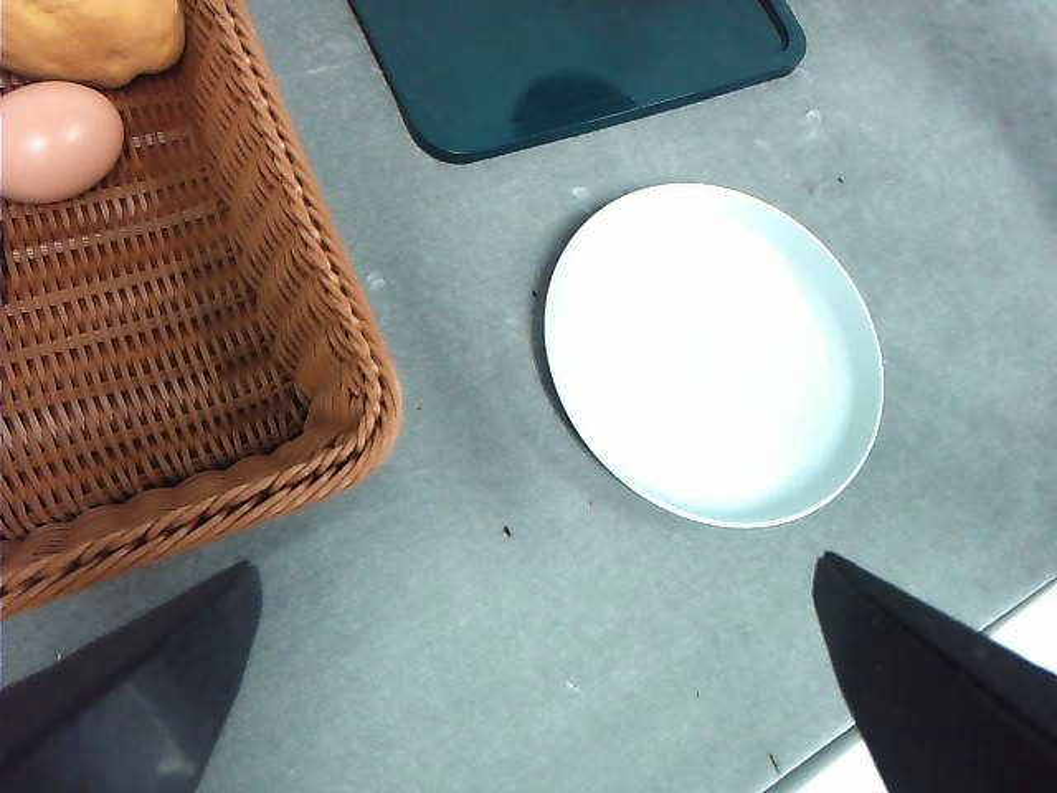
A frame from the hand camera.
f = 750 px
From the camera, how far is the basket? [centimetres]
33.0 centimetres
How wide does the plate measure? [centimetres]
18.7 centimetres
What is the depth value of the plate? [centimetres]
39.6 centimetres
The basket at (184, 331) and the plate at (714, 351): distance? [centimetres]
25.7 centimetres
